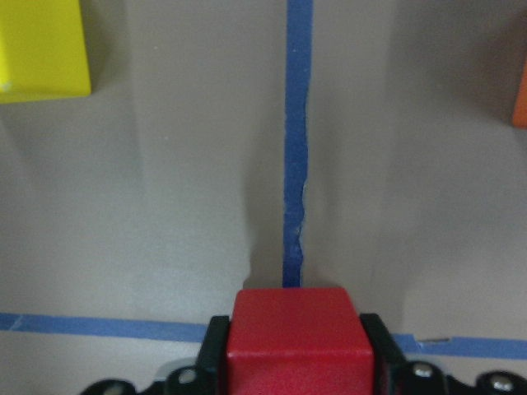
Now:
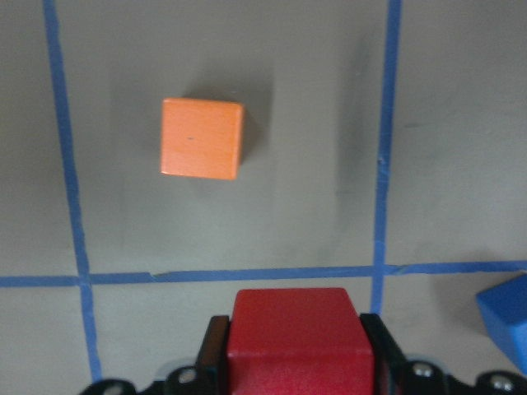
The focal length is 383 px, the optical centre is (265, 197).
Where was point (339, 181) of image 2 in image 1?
out of view
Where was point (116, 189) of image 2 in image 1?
[378, 176]
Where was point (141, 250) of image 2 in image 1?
[403, 293]
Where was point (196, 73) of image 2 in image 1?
out of view
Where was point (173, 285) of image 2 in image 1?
[451, 360]
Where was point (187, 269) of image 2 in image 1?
[484, 334]
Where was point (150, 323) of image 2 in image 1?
out of view
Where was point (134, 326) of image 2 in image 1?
out of view
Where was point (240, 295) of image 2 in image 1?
moved
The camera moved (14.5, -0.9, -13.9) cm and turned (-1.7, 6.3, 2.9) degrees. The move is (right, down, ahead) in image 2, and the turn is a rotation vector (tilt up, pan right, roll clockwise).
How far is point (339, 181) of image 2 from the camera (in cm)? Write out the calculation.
Same point in image 1: out of view, so can't triangulate
Estimated depth ≈ 30.1 cm
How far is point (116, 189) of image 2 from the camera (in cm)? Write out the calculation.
Same point in image 1: (378, 176)
Lens distortion: small
Without the rotation = (378, 176) rotated by (1.7, -6.3, -2.9) degrees = (332, 161)
Parallax in x = 332 - 116 = 216 px
Pixels from centre = 332 - 265 = 67 px
Depth = (focal length × move right - pixels from centre × move ahead) / parallax = (383 × 14.5 - 67 × (-13.9)) / 216 = (5553.5 - (-931.3)) / 216 = 6484.8 / 216 = 30.0 cm
